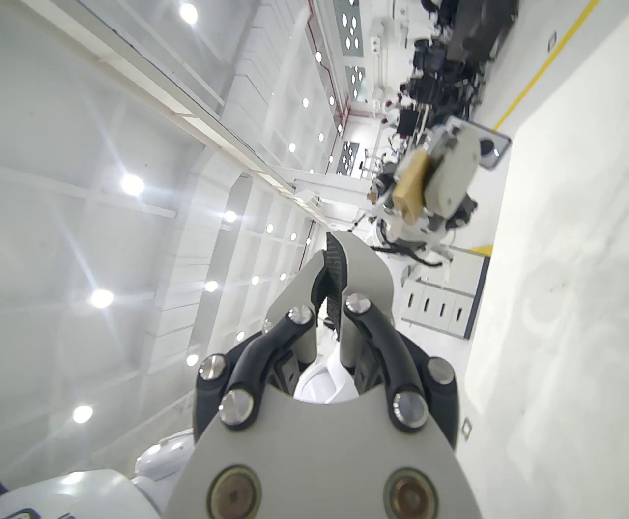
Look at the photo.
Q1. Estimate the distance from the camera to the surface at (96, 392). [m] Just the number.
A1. 2.64

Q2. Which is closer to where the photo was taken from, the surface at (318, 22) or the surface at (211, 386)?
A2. surface at (211, 386)

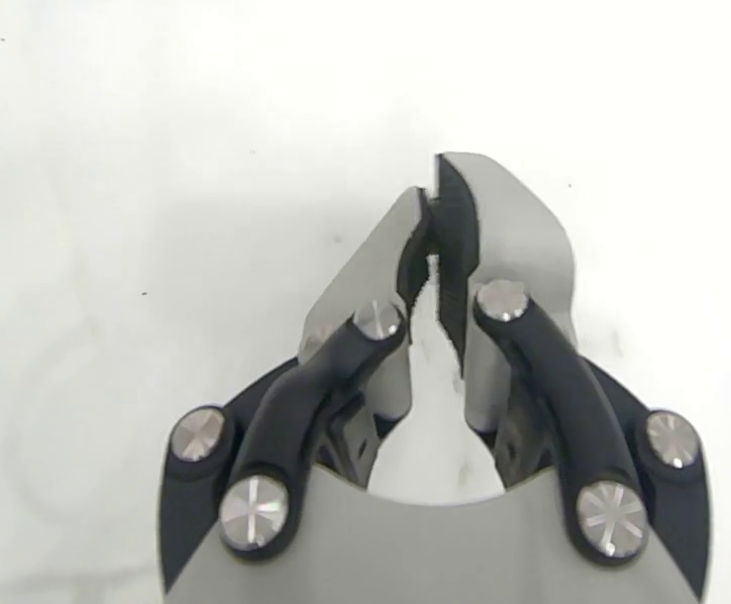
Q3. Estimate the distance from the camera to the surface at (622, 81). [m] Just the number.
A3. 0.14

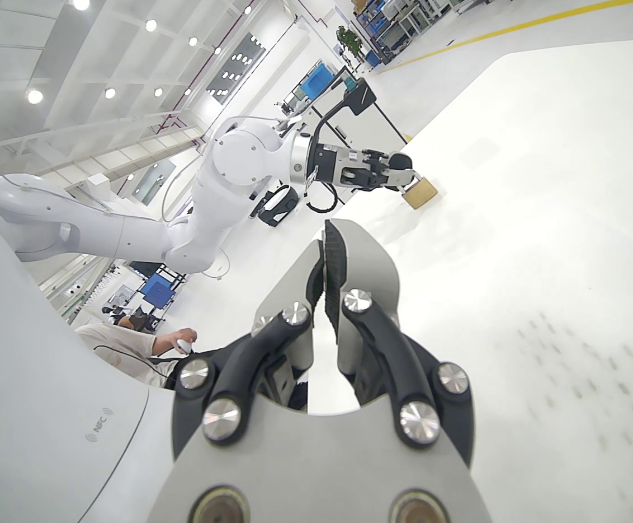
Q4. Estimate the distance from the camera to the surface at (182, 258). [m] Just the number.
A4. 0.54

